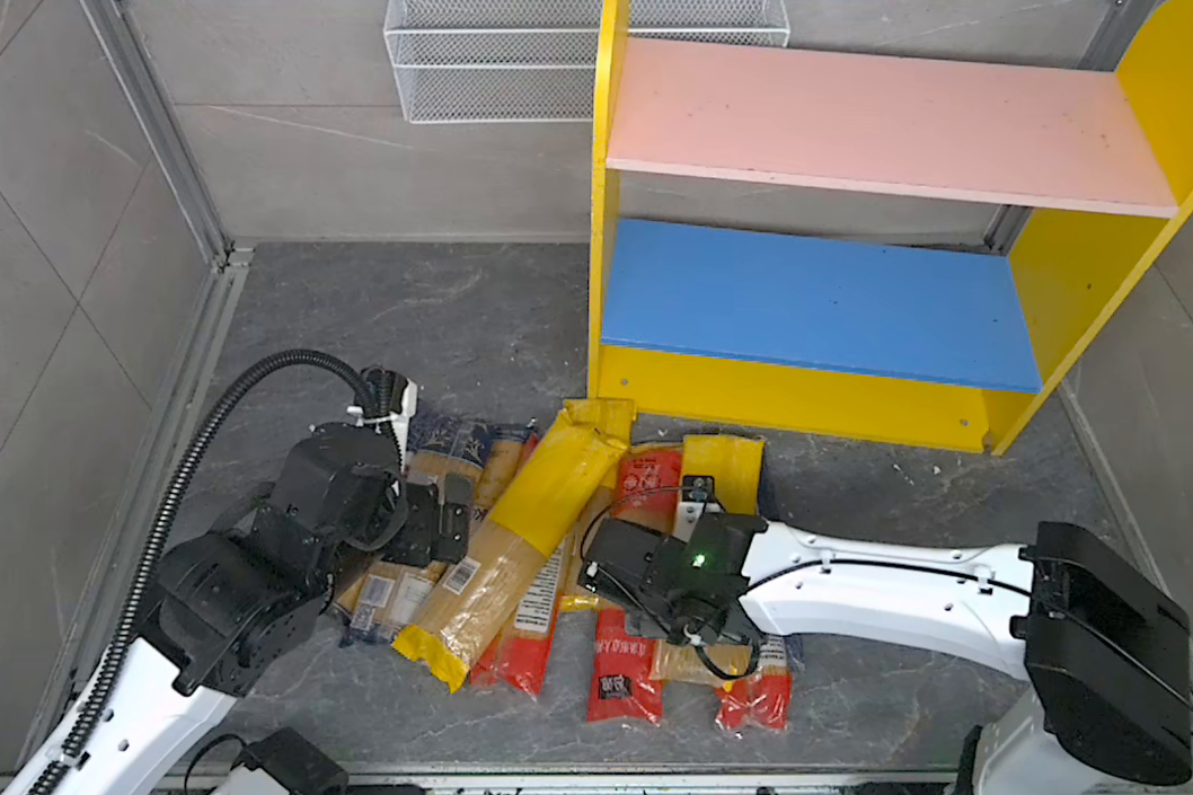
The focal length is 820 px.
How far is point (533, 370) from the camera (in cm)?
108.4
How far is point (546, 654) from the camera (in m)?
0.83
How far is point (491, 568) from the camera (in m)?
0.84
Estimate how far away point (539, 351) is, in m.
1.11
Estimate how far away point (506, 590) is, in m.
0.83
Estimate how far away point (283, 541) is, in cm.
50.5
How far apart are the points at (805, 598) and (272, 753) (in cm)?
45.2
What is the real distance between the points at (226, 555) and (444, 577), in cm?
39.6
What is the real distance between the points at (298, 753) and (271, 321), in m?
0.61
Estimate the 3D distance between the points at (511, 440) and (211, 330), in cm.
48.7
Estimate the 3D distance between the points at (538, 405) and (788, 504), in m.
0.33
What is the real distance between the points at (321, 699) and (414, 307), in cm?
51.8
